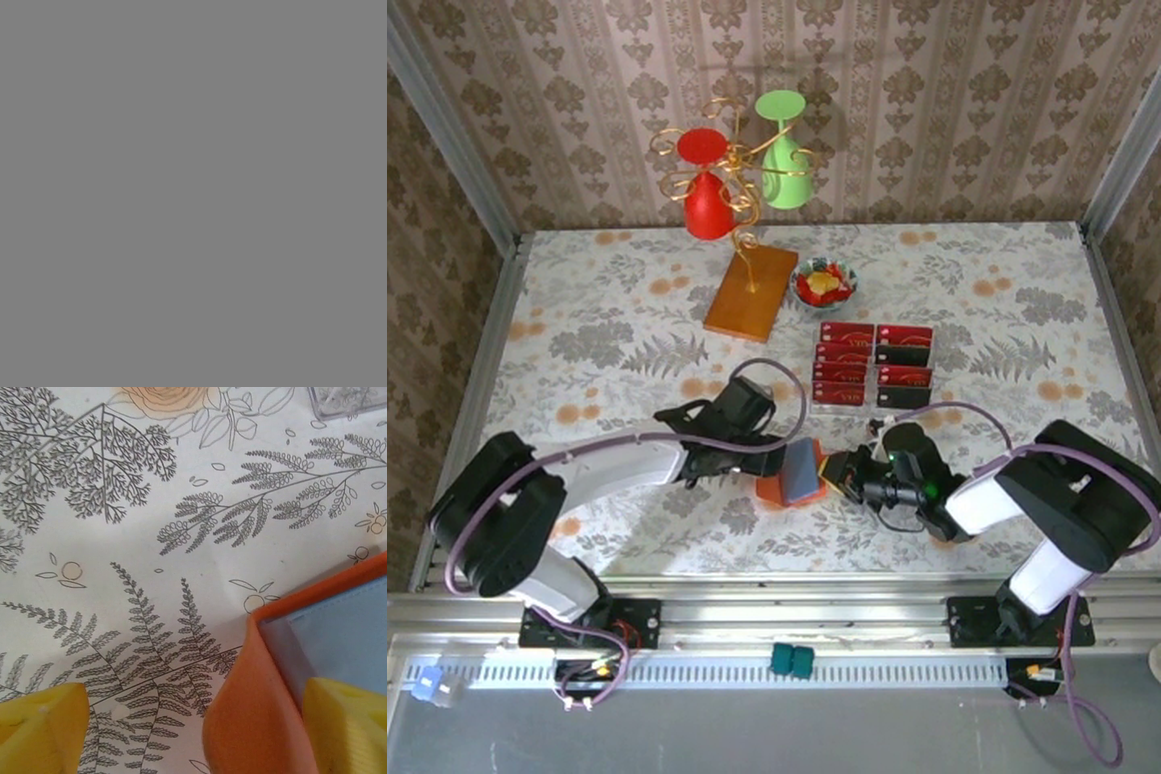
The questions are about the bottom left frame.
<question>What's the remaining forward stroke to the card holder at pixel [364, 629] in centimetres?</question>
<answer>1.9</answer>
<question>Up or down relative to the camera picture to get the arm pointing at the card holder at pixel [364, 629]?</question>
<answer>up</answer>
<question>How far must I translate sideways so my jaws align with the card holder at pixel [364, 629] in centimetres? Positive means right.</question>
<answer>5.8</answer>
